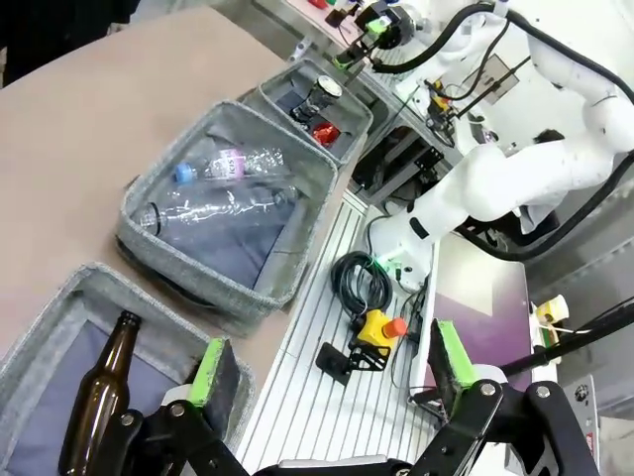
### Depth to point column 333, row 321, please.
757 mm or so.

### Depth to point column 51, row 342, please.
299 mm or so.

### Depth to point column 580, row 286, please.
2387 mm or so.

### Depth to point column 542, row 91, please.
2593 mm or so.

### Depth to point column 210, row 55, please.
707 mm or so.

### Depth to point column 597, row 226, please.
2441 mm or so.

